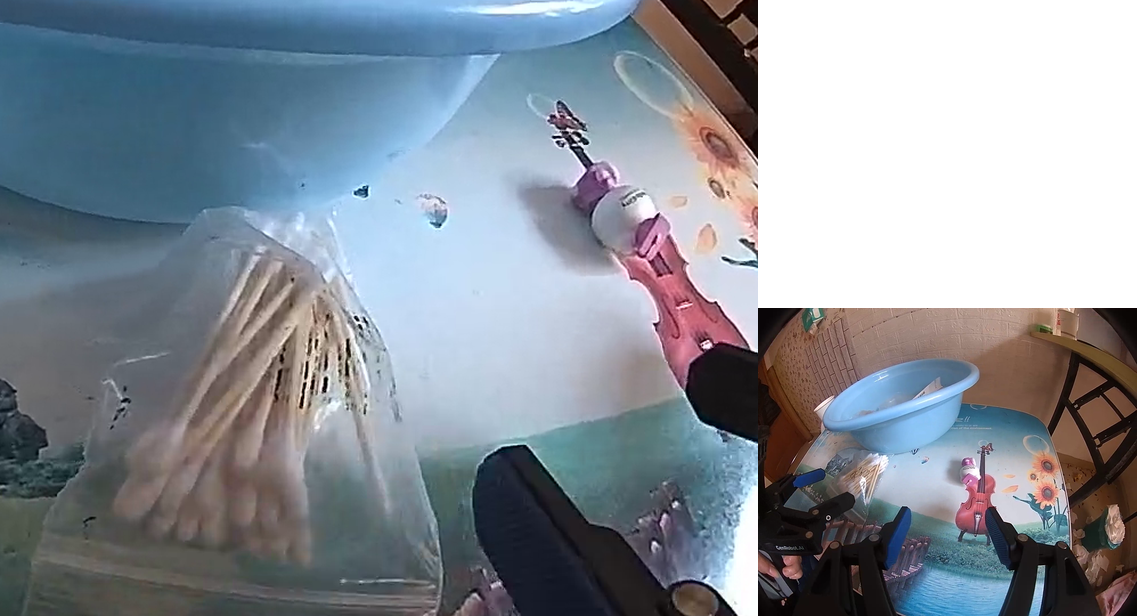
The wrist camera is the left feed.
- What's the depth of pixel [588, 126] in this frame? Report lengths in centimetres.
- Its depth is about 26.8 centimetres.
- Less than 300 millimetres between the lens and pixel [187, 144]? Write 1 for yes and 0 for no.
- 1
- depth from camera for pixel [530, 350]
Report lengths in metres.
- Estimated at 0.190 metres.
